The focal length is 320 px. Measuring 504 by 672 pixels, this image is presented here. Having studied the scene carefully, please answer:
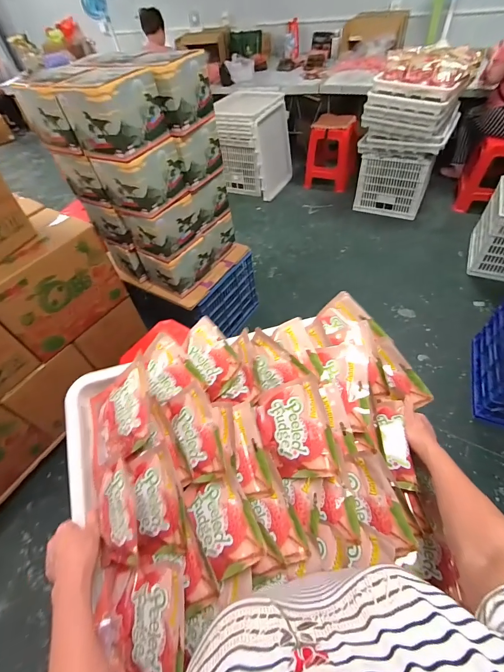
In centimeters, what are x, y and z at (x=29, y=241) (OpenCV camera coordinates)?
(-81.5, -34.8, 115.9)

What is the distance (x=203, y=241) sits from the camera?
4.844 ft

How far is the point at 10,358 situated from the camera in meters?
1.170

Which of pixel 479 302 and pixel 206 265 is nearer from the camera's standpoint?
pixel 206 265

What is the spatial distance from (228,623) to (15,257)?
4.277ft

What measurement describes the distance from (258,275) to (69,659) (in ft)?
7.071

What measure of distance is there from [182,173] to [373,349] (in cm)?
102.9

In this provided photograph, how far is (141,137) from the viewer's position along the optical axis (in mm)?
1048

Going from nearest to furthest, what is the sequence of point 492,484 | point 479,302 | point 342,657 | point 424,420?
point 342,657, point 424,420, point 492,484, point 479,302

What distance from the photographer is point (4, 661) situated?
1159 mm

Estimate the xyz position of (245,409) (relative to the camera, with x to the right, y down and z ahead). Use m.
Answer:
(-0.012, 0.130, 0.568)

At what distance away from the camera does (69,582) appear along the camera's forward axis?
0.425m

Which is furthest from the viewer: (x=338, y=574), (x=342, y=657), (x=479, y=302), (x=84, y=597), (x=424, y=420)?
(x=479, y=302)

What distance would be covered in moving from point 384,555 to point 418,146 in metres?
2.412

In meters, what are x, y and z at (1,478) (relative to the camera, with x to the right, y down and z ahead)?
(-1.019, 0.579, 1.302)

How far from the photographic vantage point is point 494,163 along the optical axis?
2.139 metres

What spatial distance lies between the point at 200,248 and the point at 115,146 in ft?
1.767

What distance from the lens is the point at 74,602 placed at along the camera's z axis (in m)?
0.405

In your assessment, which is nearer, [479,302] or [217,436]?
[217,436]

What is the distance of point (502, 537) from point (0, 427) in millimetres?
1525

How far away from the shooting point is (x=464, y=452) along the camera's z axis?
135.1cm

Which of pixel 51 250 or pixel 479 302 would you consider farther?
pixel 479 302

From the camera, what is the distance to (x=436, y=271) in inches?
73.77
